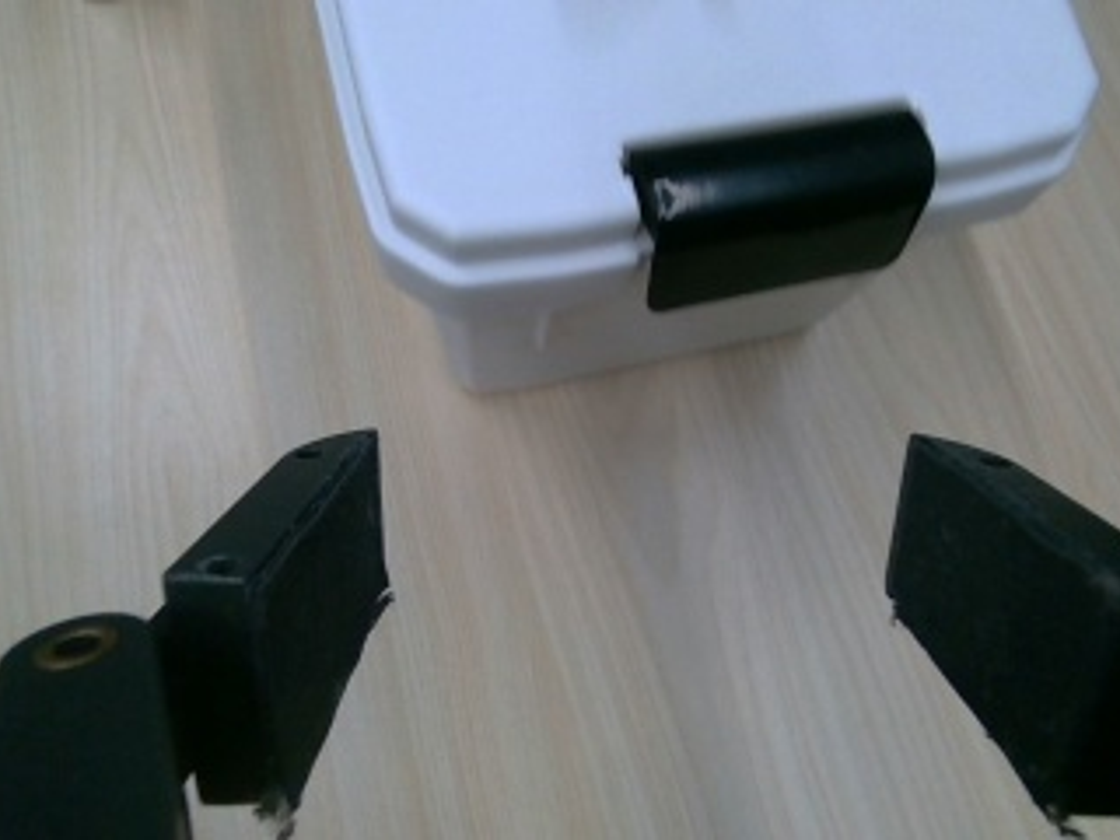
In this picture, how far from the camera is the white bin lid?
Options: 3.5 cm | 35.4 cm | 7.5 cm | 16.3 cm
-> 16.3 cm
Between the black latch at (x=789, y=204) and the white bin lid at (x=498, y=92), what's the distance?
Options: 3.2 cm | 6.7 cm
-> 6.7 cm
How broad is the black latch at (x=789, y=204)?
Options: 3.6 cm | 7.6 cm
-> 3.6 cm
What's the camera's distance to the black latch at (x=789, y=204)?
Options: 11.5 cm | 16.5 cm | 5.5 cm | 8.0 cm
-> 16.5 cm
